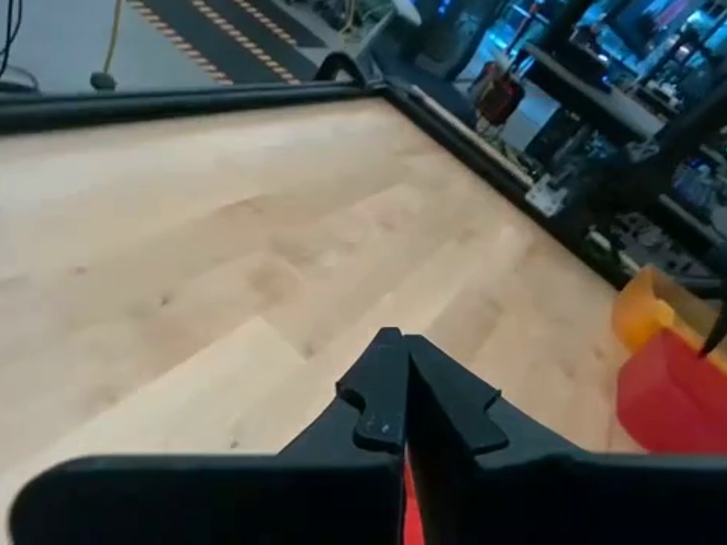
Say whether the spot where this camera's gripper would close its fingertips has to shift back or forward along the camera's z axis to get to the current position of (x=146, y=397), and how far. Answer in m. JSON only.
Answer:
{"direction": "forward", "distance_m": 0.146}

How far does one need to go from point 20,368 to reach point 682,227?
126.7 centimetres

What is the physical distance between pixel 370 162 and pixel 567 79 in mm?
815

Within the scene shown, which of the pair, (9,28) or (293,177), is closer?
(293,177)

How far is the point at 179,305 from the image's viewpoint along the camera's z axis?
0.309 metres

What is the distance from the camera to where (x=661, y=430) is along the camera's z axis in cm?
44.8

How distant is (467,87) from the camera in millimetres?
2712

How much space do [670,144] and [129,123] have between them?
2.093 ft

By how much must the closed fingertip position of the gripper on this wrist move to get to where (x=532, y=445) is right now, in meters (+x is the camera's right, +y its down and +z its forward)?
(0.011, 0.001, -0.050)

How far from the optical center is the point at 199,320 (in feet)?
1.012

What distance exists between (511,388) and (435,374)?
1.219 feet

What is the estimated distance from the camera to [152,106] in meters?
0.429

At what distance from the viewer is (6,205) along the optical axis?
0.294m

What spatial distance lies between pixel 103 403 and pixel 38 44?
7.520ft

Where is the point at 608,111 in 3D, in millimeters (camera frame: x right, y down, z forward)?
(569, -375, 1142)

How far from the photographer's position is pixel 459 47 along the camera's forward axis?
253.8cm

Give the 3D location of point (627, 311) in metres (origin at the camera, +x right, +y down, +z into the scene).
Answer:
(0.334, 0.049, 0.620)

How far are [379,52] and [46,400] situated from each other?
2.383m

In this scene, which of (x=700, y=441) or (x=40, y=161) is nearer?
(x=40, y=161)

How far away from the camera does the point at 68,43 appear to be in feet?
6.787

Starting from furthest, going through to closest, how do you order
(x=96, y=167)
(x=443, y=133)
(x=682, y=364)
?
1. (x=443, y=133)
2. (x=682, y=364)
3. (x=96, y=167)

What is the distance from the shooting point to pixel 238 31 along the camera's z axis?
3174 millimetres

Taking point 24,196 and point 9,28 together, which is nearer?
point 24,196

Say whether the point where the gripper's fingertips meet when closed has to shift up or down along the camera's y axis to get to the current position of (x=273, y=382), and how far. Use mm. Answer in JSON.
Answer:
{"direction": "down", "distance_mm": 48}

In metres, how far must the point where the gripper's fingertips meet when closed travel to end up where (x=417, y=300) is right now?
0.342

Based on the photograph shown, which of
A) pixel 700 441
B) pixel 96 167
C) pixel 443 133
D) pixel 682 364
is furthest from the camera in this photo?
pixel 443 133

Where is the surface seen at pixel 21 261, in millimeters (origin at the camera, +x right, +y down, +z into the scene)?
(-193, -6, 274)
